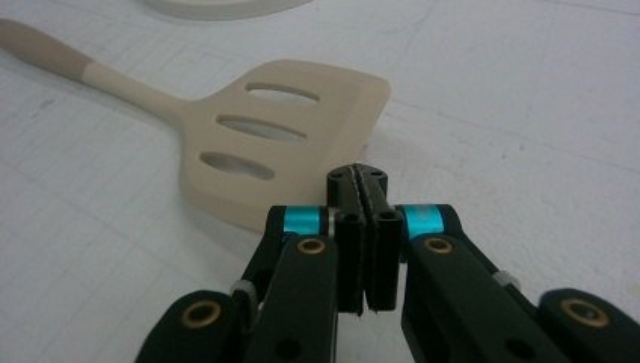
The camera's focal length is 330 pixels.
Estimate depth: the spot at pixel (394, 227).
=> 7.5 cm.
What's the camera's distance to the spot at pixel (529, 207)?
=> 13.7 cm.
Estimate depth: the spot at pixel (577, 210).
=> 13.4 cm.
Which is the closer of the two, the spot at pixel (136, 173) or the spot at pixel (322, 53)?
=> The spot at pixel (136, 173).
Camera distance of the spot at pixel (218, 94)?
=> 18.5 cm.
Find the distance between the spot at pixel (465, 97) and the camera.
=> 17.4 cm.
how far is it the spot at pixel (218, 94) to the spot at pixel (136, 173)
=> 6.0 cm.
